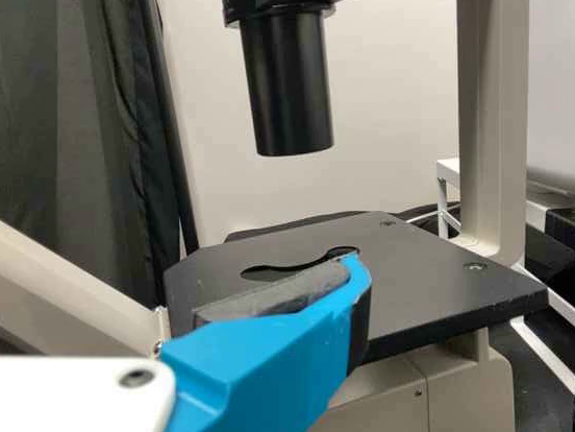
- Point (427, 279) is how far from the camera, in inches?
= 10.1
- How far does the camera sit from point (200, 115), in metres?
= 1.010
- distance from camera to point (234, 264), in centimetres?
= 29.5
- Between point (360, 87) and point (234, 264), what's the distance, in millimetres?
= 774
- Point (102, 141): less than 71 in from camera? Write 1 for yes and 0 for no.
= 1
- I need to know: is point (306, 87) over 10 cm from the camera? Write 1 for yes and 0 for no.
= 1
